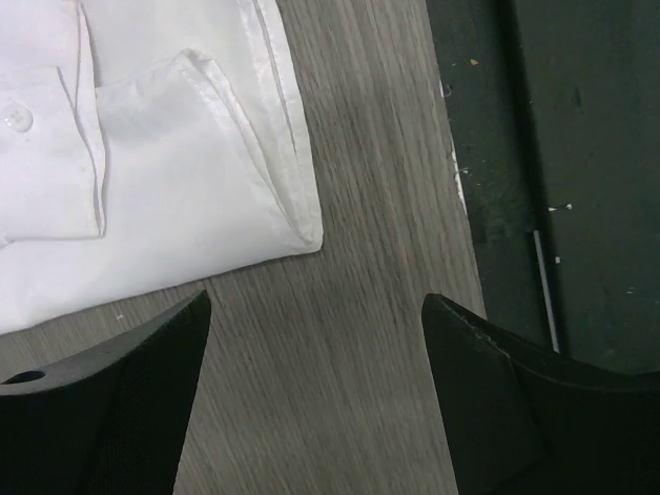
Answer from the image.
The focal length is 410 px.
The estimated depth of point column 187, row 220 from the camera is 173mm.
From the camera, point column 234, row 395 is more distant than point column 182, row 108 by 41mm.
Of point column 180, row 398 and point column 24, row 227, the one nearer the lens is point column 180, row 398.
